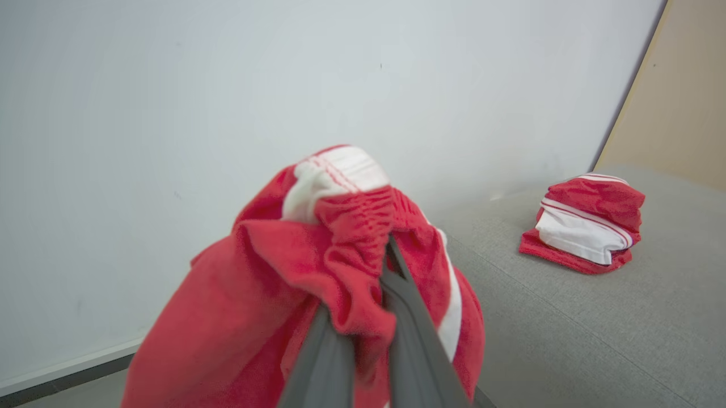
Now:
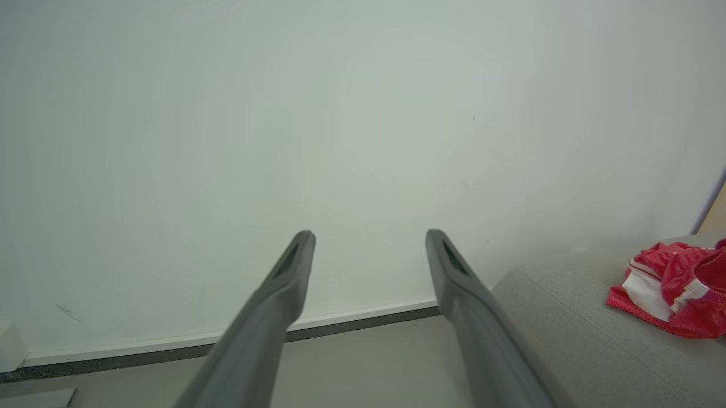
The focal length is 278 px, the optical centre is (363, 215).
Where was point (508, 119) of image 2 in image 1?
[419, 66]
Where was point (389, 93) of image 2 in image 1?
[276, 35]
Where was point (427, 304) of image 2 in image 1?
hidden
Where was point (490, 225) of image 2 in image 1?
[412, 182]
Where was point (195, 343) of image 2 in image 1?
[86, 364]
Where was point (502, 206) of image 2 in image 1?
[421, 162]
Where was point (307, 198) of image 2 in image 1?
[191, 174]
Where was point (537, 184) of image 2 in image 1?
[454, 136]
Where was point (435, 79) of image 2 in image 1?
[331, 17]
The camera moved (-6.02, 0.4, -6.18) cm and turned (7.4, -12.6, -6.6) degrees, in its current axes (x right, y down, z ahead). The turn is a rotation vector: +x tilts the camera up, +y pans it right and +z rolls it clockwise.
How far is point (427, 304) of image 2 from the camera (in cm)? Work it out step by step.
In image 1: hidden, so can't triangulate
Depth ≈ 83.7 cm
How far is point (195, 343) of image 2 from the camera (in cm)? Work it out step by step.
In image 1: (86, 364)
Lens distortion: too large to triangulate
Depth ≈ 64.1 cm
